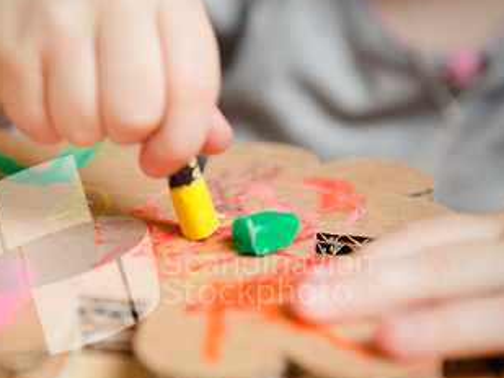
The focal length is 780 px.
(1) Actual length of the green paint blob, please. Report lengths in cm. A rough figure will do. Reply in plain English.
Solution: My estimate is 2 cm.
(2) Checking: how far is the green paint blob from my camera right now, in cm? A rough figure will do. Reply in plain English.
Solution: That's 25 cm.
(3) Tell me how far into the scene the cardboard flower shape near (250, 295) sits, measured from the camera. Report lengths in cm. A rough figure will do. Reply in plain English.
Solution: 23 cm or so.
